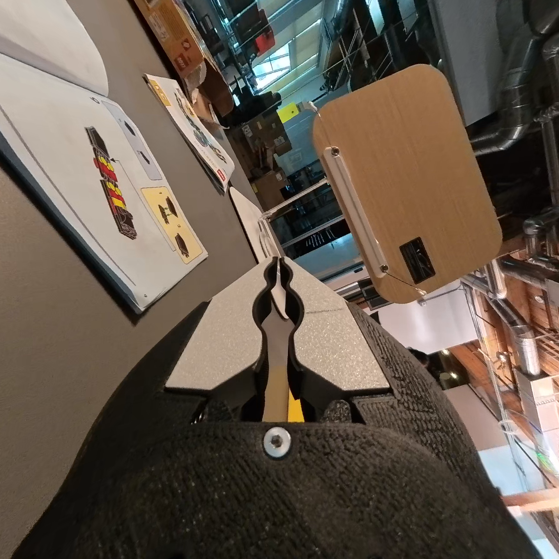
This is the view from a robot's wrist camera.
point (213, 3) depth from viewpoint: 340 centimeters.
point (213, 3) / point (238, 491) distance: 534 centimeters.
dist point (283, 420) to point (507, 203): 367 centimeters.
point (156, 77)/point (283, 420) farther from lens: Point (156, 77).
